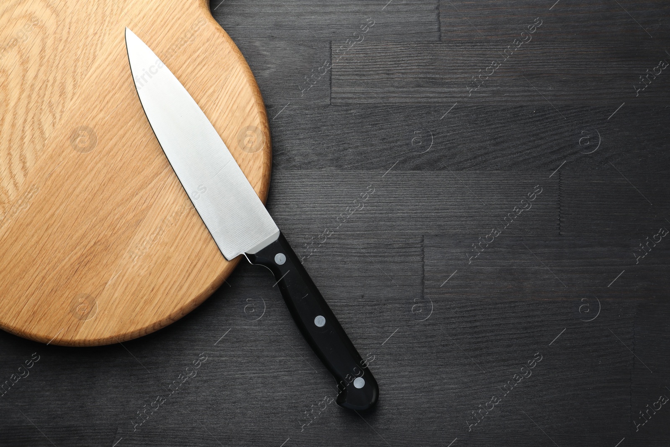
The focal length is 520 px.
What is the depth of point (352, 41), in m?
0.397
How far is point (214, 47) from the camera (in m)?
0.363
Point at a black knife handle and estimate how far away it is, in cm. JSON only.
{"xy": [320, 326], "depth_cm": 34.2}
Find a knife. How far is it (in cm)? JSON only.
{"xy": [243, 218], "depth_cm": 34.1}
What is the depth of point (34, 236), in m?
0.346
